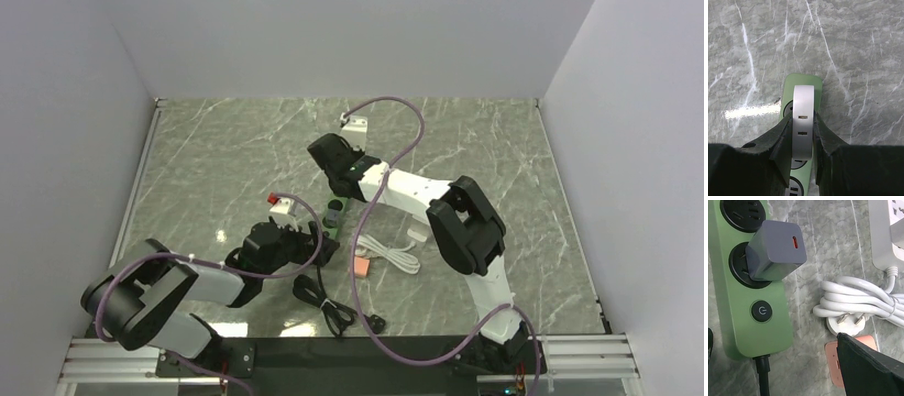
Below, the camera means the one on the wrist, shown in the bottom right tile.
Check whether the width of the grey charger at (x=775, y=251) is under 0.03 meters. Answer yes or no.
No
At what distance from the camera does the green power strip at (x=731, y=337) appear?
About 0.149 meters
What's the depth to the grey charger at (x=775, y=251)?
About 0.129 meters
